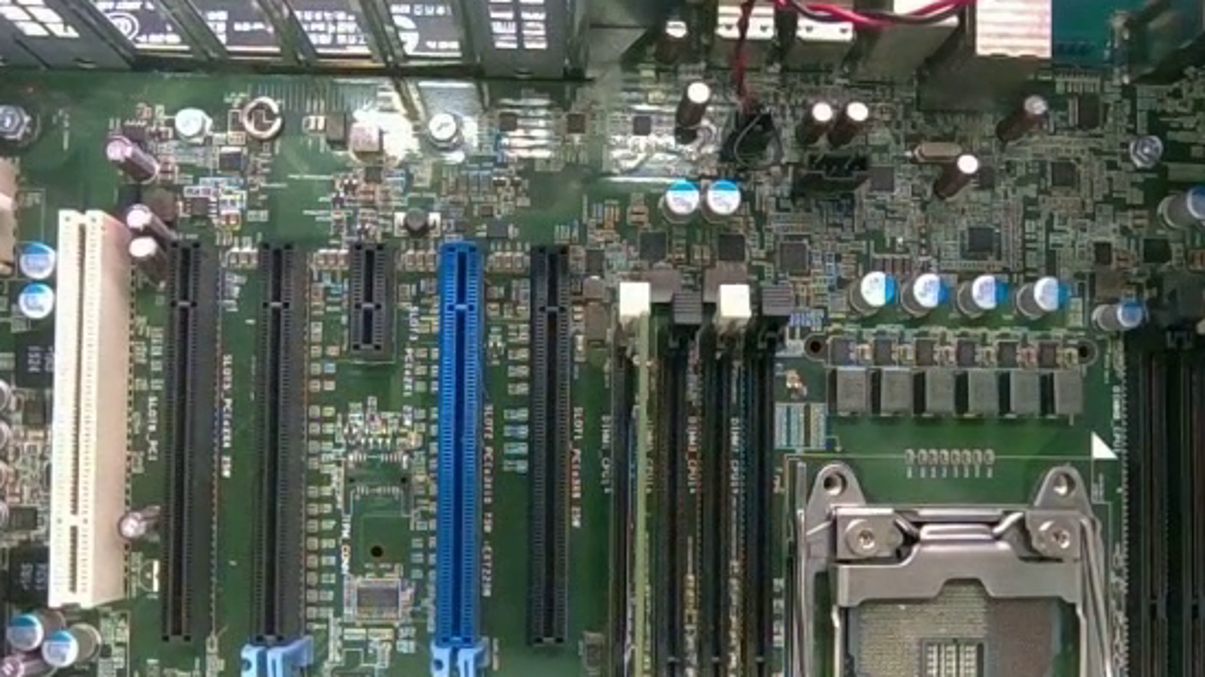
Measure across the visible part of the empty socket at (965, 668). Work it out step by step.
True span ~ 6.9 cm
Edges: (829, 666), (1114, 672)
Span in the image = sqrt((1114 - 829)**2 + (672 - 666)**2) = 285 px
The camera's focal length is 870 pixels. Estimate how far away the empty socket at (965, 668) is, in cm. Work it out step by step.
Depth = focal length * true span / span in the image = 870 * 6.9 / 285 = 21.1 cm
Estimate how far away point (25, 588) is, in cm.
19.3
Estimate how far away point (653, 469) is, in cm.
20.1
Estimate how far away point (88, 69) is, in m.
0.199
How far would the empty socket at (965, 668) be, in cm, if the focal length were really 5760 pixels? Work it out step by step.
Depth = focal length * true span / span in the image = 5760 * 6.9 / 285 = 139.5 cm
